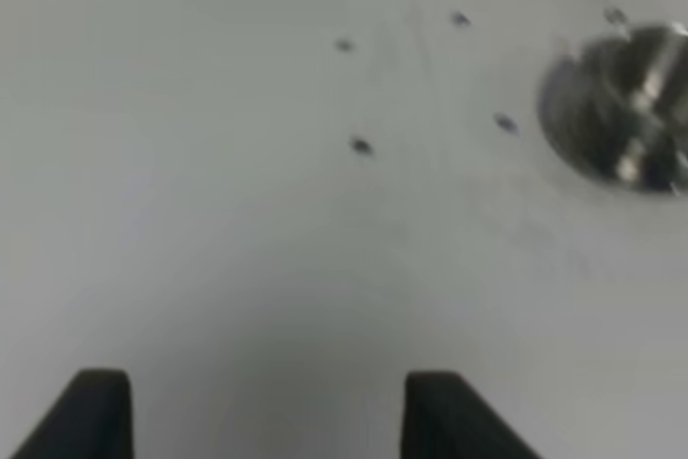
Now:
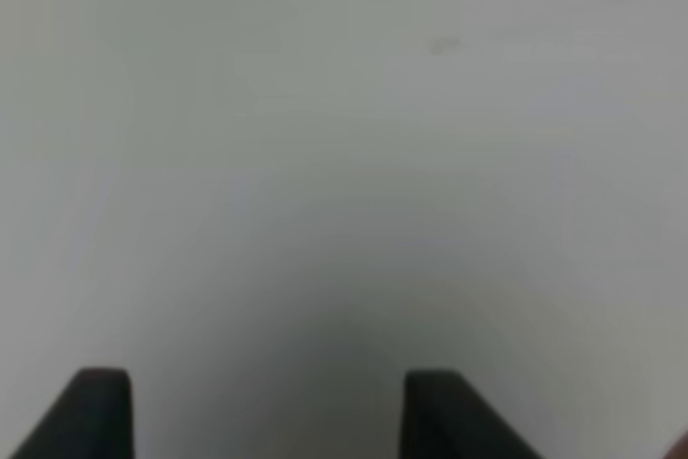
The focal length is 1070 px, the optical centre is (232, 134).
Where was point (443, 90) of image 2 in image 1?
[393, 329]
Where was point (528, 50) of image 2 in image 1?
[467, 312]
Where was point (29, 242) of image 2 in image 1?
[29, 375]
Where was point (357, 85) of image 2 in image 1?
[325, 306]
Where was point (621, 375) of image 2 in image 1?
out of view
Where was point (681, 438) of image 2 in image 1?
out of view
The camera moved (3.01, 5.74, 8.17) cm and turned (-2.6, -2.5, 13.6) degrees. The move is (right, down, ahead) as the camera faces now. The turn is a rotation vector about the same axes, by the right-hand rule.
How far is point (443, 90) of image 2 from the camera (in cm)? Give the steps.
Match in image 1: (393, 329)
Lens distortion: small
Without the rotation = (393, 329) rotated by (2.6, 2.5, -13.6) degrees = (475, 232)
Disparity in y = 232 - 90 = 142 px
Pixels from centre = 232 - 134 = 98 px
Depth = (focal length × move down - pixels from centre × move ahead) / disparity = (1070 × 5.74 - 98 × 8.17) / 142 = (6141.8 - 800.66) / 142 = 5341.14 / 142 = 37.6 cm
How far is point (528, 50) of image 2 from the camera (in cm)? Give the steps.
Match in image 1: (467, 312)
Lens distortion: small
Without the rotation = (467, 312) rotated by (2.6, 2.5, -13.6) degrees = (545, 199)
Disparity in y = 199 - 50 = 149 px
Pixels from centre = 199 - 134 = 65 px
Depth = (focal length × move down - pixels from centre × move ahead) / disparity = (1070 × 5.74 - 65 × 8.17) / 149 = (6141.8 - 531.05) / 149 = 5610.75 / 149 = 37.7 cm
